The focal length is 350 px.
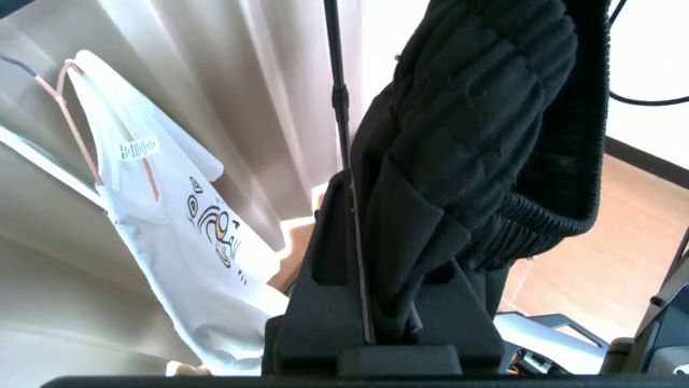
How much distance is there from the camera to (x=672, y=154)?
1.264 metres

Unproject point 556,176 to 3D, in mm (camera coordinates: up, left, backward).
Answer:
(9, -114, -188)

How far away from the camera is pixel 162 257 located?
310 millimetres

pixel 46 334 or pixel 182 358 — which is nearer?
pixel 46 334

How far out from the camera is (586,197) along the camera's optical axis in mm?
180

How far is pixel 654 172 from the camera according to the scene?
1.352 metres

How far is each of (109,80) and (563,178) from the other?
1.743 ft

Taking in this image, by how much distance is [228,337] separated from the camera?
33.8 cm

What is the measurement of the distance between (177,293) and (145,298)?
63.9cm

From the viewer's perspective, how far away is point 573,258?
125.8 cm

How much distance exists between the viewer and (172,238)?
0.353 metres

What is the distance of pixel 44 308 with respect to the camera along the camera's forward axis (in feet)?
1.944

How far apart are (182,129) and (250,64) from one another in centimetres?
19.6

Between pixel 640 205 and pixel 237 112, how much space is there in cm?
147.1

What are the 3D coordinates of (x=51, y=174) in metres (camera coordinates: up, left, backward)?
(0.025, 0.409, -0.487)

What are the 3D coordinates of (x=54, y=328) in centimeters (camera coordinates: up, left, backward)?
(-24.7, 52.5, -62.9)

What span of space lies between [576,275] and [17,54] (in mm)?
1519

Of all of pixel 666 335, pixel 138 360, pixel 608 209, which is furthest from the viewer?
pixel 608 209

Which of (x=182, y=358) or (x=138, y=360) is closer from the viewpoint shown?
(x=138, y=360)

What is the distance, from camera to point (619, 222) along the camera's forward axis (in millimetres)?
1297

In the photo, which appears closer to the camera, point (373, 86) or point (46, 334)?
point (46, 334)

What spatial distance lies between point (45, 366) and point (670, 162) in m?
1.922

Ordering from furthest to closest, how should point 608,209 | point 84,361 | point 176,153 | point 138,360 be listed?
point 608,209
point 138,360
point 84,361
point 176,153
